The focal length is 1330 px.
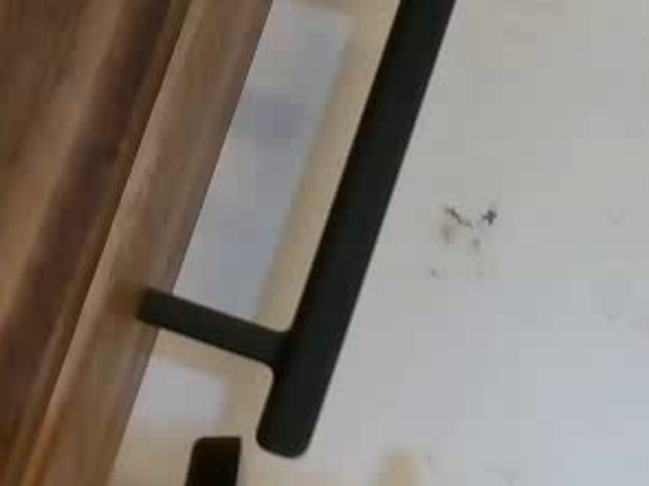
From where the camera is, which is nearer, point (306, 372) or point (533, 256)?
point (306, 372)

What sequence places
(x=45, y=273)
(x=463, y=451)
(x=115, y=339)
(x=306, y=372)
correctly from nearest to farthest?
(x=45, y=273), (x=115, y=339), (x=306, y=372), (x=463, y=451)

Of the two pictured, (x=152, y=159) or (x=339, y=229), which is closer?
(x=152, y=159)

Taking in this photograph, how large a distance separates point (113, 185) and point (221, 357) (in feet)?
0.460

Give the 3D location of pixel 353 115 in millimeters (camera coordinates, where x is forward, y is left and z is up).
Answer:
(439, -9, 42)

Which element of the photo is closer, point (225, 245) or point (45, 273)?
point (45, 273)

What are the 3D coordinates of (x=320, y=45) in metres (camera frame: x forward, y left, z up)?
(0.443, 0.001, 0.066)

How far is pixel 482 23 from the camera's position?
0.444 metres

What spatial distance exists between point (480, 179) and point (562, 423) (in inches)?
3.25

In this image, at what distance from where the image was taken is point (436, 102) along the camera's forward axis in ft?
1.442

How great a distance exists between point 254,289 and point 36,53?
0.493ft

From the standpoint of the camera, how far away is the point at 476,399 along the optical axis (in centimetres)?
42.4

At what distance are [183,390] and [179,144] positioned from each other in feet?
0.374

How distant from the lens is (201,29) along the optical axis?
1.039 feet

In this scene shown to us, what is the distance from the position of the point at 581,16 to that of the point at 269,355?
161 mm

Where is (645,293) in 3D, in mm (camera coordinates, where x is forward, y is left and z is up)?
(429, -103, -16)

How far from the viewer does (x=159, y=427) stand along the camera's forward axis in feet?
1.386

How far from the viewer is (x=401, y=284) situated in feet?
1.411

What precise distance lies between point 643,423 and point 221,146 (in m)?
0.161

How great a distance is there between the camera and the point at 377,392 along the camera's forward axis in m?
0.425

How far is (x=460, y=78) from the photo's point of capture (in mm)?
441

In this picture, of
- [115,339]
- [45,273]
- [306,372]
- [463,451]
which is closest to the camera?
[45,273]

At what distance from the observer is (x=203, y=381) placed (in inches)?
16.72
